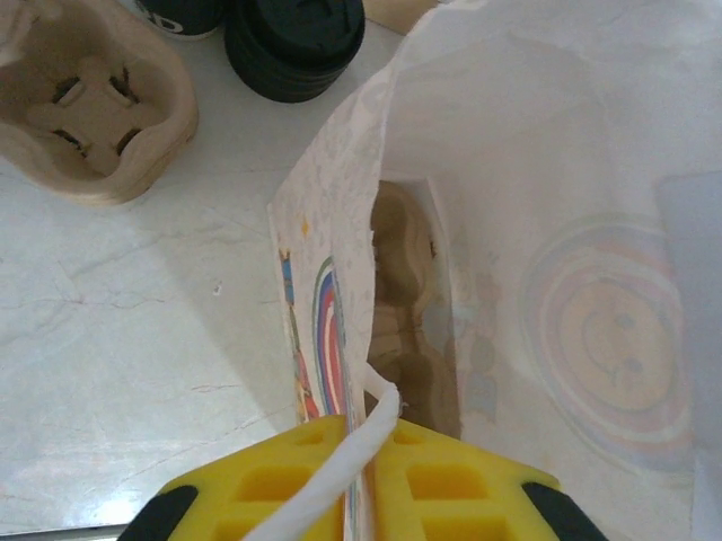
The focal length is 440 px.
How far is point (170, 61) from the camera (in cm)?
25.2
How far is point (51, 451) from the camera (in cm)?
28.9
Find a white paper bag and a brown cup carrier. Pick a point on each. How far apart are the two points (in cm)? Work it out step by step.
White paper bag: pixel (539, 117), depth ~ 19.4 cm
Brown cup carrier: pixel (98, 109), depth ~ 27.8 cm
Difference in the image plane ~ 24.6 cm
Depth difference = 27.8 - 19.4 = 8.4 cm
Straight-line distance = sqrt(difference in the image plane**2 + depth difference**2) = sqrt(24.6**2 + 8.4**2) = 26.0 cm
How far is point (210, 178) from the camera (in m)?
0.323
